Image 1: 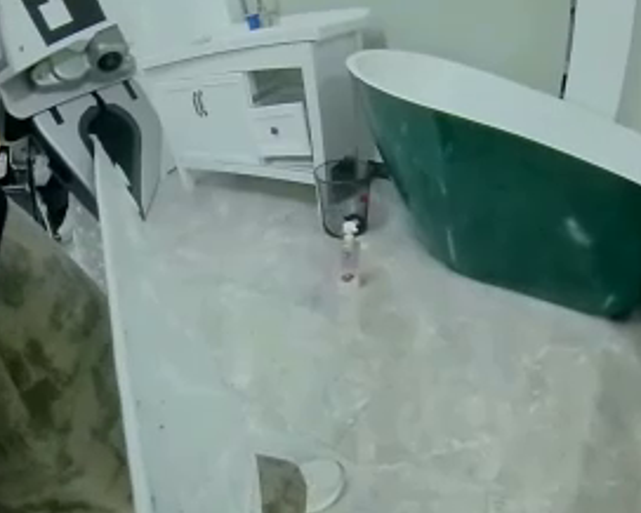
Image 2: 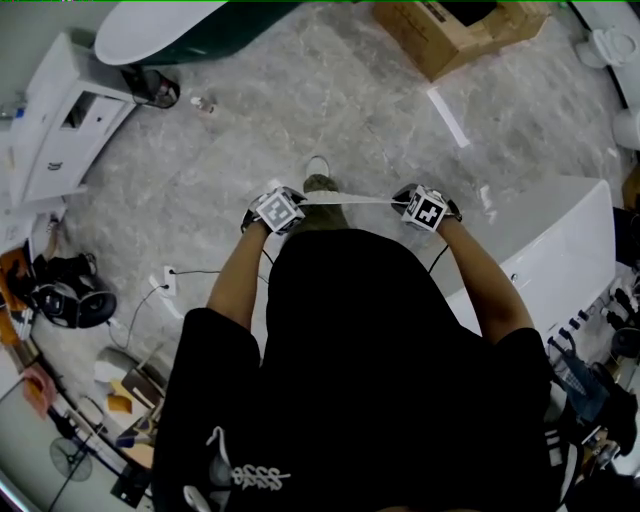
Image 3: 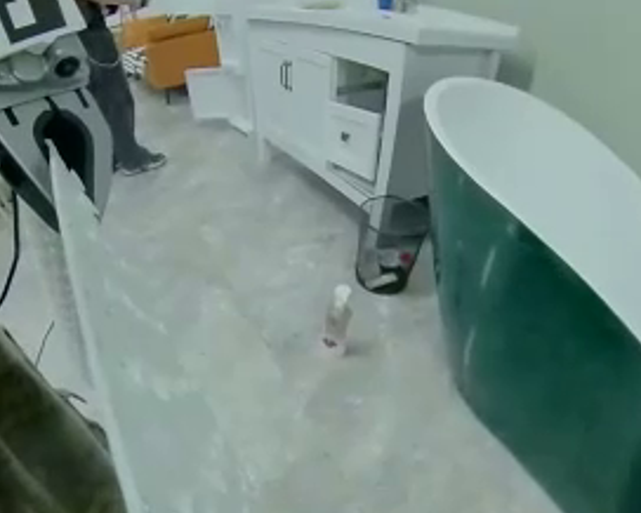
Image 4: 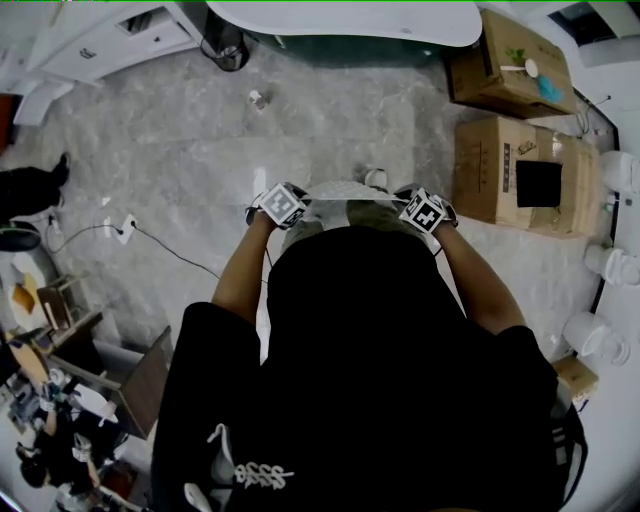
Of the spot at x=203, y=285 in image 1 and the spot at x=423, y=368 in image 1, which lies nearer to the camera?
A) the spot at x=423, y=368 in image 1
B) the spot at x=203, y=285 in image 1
A) the spot at x=423, y=368 in image 1

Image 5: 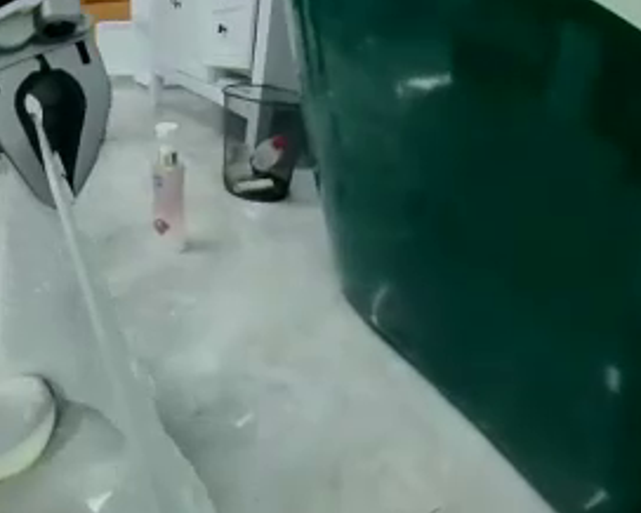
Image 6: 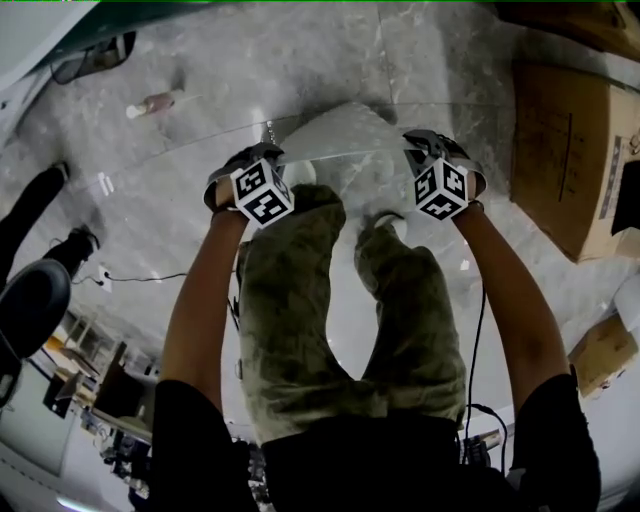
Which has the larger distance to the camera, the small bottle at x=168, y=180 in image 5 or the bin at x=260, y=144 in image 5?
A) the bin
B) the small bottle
A) the bin

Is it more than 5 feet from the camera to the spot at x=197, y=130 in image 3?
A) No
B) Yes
B) Yes

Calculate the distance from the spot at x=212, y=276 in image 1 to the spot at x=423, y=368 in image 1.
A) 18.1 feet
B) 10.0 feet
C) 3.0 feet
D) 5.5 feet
C) 3.0 feet

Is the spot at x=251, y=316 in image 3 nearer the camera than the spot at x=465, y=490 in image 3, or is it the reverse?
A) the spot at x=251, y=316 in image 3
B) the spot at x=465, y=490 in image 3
B) the spot at x=465, y=490 in image 3

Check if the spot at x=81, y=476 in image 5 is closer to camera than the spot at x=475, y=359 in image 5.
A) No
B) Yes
B) Yes

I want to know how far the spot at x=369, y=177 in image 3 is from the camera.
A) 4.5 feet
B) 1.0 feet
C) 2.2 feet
A) 4.5 feet

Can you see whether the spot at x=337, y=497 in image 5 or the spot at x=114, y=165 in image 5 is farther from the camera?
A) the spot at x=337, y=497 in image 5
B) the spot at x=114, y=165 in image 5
B) the spot at x=114, y=165 in image 5

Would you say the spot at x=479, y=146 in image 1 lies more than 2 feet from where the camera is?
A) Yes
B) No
A) Yes

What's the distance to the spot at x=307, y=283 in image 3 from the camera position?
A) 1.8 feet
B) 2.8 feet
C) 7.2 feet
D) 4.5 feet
D) 4.5 feet

